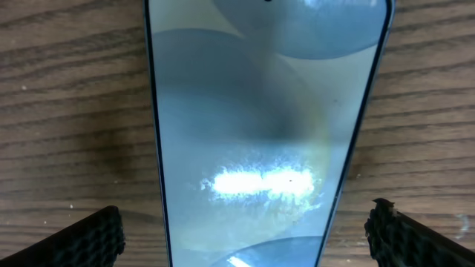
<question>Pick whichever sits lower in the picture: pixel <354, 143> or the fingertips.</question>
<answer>In the picture, the fingertips appear lower than pixel <354, 143>.</answer>
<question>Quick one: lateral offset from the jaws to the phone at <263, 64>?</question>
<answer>It's 9 mm to the right.</answer>
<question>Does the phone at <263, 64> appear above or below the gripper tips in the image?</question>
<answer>In the image, the phone at <263, 64> is above the gripper tips.</answer>
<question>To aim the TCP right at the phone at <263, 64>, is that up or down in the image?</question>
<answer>Move up in the image.</answer>
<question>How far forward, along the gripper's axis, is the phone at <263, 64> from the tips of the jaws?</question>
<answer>9 mm more.</answer>
